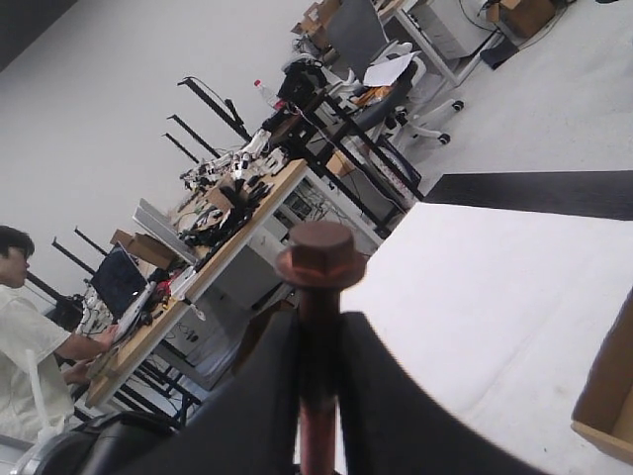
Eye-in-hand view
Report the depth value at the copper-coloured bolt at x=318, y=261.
Roughly 9.2 cm from the viewpoint.
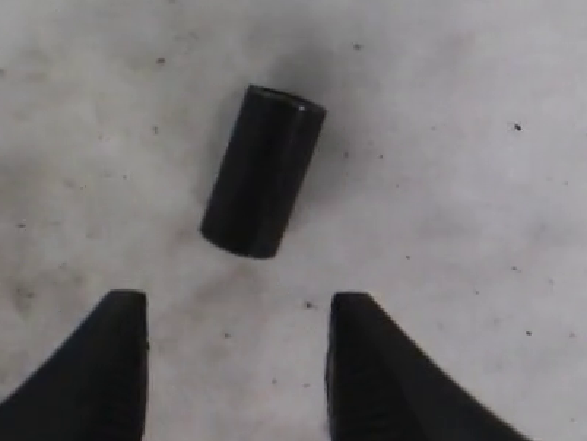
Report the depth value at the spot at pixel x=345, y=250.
Roughly 15.8 cm from the viewpoint.
